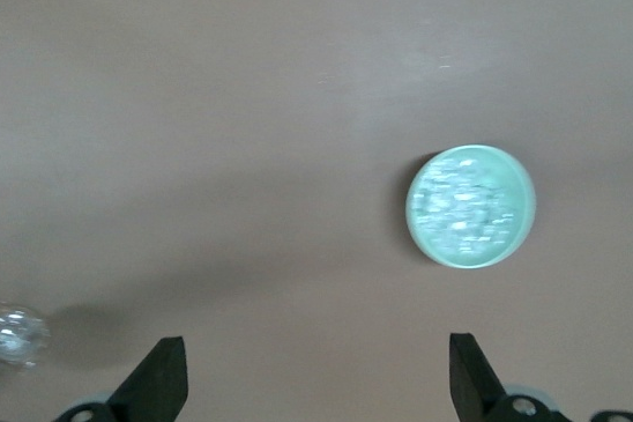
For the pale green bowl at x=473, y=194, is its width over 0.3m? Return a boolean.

False

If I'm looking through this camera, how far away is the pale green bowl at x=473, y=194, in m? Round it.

0.51m.

